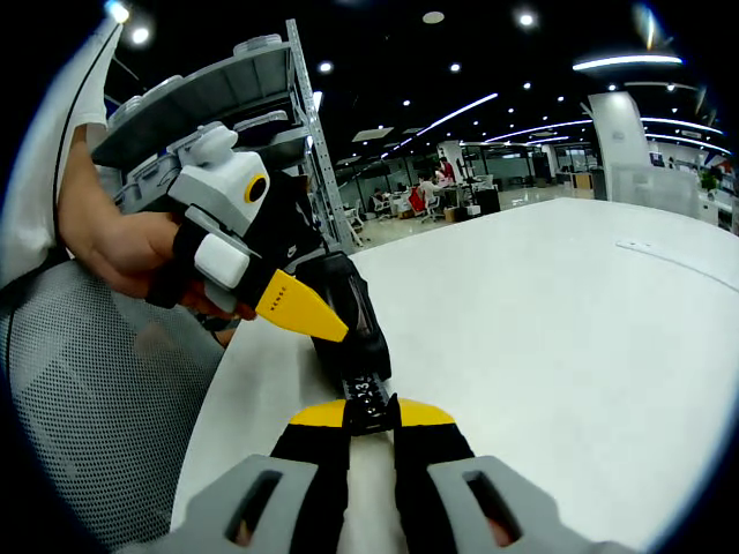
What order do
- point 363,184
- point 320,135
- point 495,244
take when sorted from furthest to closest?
point 363,184 > point 320,135 > point 495,244

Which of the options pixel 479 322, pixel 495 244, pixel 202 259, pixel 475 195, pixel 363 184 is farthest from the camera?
pixel 363 184

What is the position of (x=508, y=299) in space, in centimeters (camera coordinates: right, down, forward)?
(13.3, 1.3, 21.5)

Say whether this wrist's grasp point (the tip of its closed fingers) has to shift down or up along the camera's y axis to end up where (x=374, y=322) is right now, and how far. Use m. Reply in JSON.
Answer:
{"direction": "up", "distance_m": 0.039}

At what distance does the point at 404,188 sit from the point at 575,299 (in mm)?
5850

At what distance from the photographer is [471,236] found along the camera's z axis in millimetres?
474

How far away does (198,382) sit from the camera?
0.654 feet

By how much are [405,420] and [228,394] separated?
0.598ft

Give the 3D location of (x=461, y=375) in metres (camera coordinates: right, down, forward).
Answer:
(0.059, 0.060, 0.148)

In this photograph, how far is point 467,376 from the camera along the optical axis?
145 millimetres

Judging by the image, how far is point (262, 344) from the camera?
0.262 meters

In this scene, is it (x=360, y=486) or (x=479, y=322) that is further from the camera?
(x=479, y=322)

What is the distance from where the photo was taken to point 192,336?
0.762ft

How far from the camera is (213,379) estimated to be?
209 mm

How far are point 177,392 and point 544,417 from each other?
295 millimetres

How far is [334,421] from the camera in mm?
85

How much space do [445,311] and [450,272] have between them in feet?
0.334

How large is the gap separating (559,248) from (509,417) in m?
0.308

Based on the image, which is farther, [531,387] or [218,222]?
[218,222]

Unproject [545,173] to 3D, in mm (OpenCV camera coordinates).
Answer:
(4508, -2954, 4720)

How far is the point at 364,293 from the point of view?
15.7 cm

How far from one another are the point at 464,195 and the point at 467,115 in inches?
89.02

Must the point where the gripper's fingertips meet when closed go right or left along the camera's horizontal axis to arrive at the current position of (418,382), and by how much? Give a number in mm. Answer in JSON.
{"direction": "right", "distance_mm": 26}

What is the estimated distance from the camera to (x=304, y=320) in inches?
4.88

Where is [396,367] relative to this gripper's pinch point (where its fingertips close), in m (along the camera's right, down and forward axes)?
(0.013, -0.001, 0.049)

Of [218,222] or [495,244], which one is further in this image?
[495,244]

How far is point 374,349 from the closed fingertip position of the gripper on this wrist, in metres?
0.029
